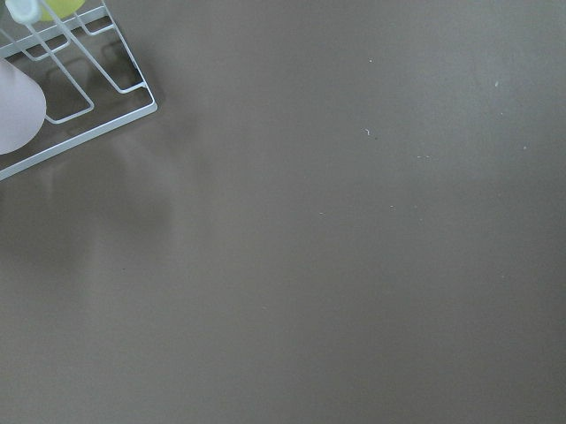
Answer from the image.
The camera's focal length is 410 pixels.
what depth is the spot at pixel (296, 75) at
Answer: 45.8 cm
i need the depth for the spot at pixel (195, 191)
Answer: 42.2 cm
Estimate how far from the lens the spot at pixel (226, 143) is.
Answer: 43.5 cm
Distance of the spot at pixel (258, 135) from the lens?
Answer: 43.9 cm
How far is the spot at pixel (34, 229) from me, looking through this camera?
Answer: 40.4 cm
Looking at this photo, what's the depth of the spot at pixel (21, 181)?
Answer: 41.4 cm
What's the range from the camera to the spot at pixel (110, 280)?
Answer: 39.7 cm
